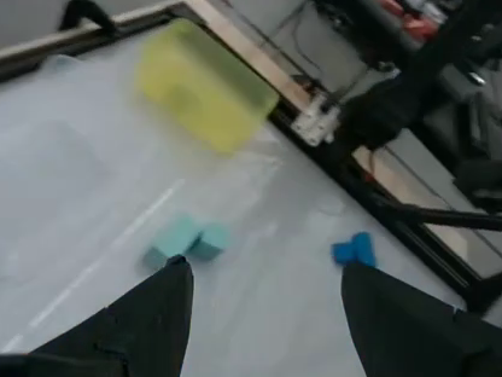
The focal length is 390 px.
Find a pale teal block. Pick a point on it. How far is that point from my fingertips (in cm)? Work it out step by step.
Where the fingertips would meet: pixel (270, 275), depth ~ 11.0 cm
Pale teal block: pixel (177, 235), depth ~ 40.8 cm
Ahead = object depth - fingertip depth = 40.8 - 11.0 = 29.8 cm
Right of the fingertips ~ -6.8 cm
Down from the fingertips ~ 1.1 cm
Total distance = sqrt(ahead**2 + right**2 + down**2) = sqrt(29.8**2 + (-6.8)**2 + 1.1**2) = 30.6 cm
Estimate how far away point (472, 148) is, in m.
0.877
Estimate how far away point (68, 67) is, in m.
0.492
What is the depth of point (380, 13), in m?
0.900
